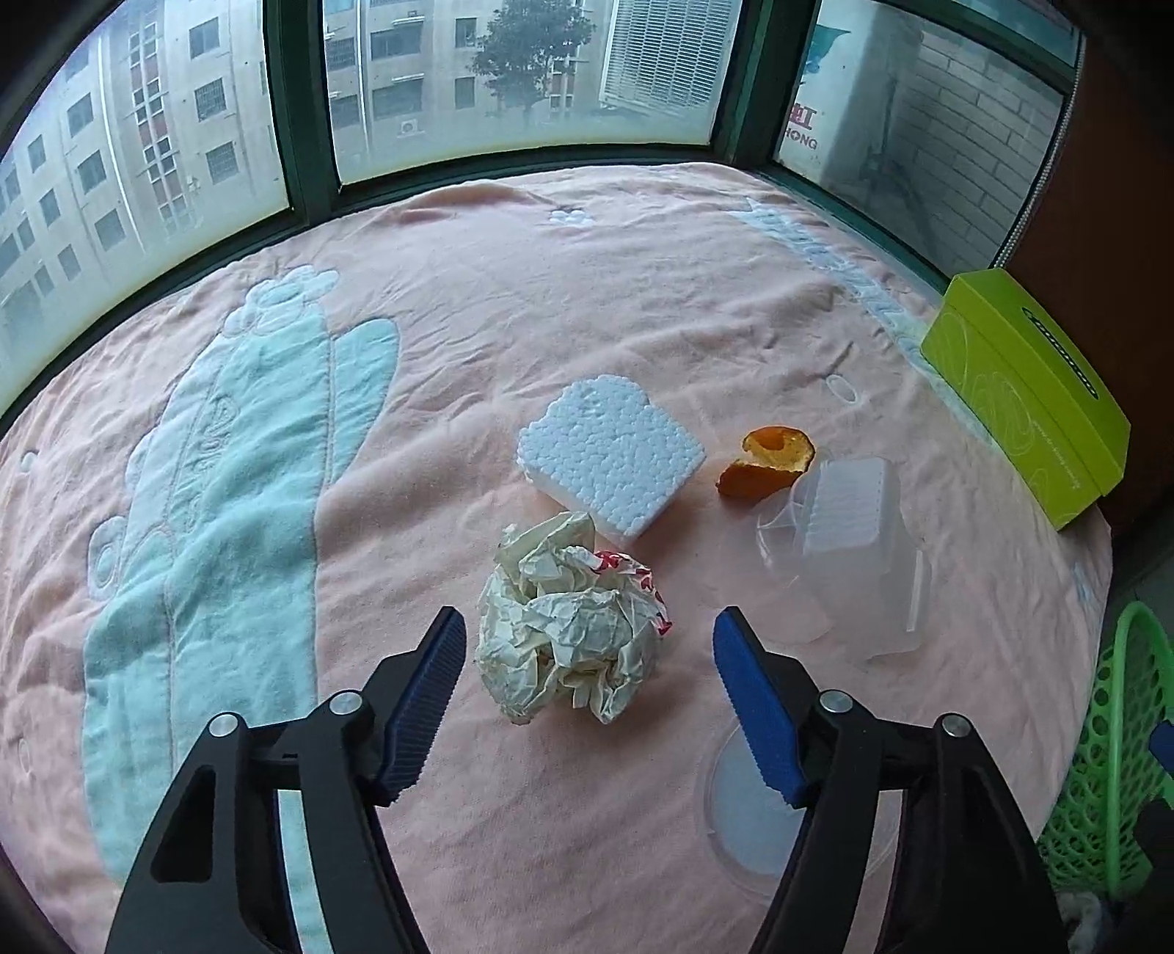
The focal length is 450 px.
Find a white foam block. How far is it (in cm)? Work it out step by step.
Location: (605, 452)
Opposite edges: (551, 404), (665, 506)
Apparent size = √((665 - 551)² + (506 - 404)²) = 153 px
Actual size ≈ 6.2 cm
Depth = focal length · actual size / apparent size = 450 · 6.2 / 153 = 18.2 cm
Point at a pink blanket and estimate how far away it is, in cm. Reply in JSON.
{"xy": [556, 833], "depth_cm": 12.2}
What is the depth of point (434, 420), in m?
0.21
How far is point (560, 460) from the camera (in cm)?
17.0
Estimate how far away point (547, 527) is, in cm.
14.2
